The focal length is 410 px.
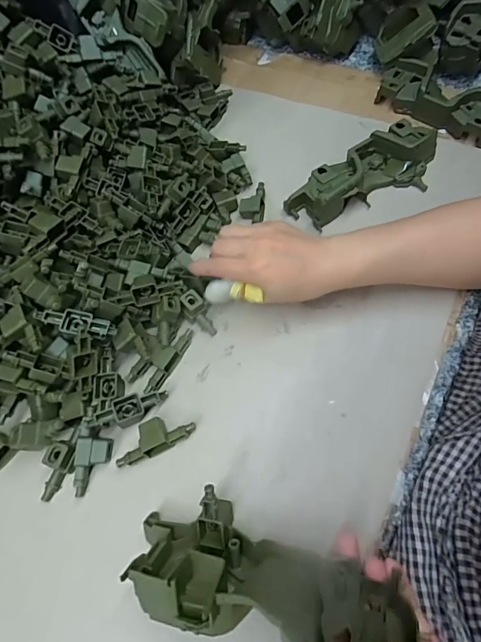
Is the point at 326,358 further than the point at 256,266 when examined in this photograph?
Yes

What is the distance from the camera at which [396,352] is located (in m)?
0.374

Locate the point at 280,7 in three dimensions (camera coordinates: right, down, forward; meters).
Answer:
(0.056, -0.434, 0.519)

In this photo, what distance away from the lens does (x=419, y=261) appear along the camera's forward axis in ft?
1.161

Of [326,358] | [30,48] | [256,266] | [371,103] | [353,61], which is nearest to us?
[256,266]

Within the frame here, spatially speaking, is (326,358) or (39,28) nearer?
(326,358)

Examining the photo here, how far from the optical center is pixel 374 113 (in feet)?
1.672

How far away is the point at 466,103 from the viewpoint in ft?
1.466

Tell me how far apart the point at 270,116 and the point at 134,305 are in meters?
0.345

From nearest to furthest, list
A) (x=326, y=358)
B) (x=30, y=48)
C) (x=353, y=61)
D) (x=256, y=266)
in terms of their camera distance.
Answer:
1. (x=256, y=266)
2. (x=326, y=358)
3. (x=30, y=48)
4. (x=353, y=61)

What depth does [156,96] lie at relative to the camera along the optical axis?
47.6 cm

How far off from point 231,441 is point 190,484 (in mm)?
46

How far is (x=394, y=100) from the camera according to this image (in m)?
0.487

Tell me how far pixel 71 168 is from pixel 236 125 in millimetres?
261

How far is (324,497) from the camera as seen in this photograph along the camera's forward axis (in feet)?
1.116

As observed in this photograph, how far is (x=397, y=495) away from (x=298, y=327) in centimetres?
15.9

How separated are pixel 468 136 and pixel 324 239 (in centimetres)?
25.8

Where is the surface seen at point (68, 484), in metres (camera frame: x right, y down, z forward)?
(-0.143, 0.134, 0.369)

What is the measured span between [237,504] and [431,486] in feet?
0.765

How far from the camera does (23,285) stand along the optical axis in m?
0.369

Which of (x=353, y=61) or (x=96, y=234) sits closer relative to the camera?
(x=96, y=234)

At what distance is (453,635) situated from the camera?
1.319 ft

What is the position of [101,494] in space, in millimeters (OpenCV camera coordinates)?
(-113, 141, 363)
